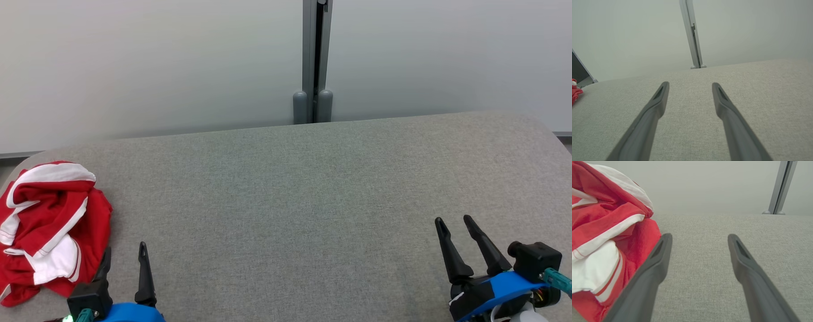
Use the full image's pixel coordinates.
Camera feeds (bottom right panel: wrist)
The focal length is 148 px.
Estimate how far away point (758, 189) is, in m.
0.659
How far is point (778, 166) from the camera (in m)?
0.603
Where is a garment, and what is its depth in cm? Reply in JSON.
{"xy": [596, 238], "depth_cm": 17.2}
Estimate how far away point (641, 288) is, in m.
0.069
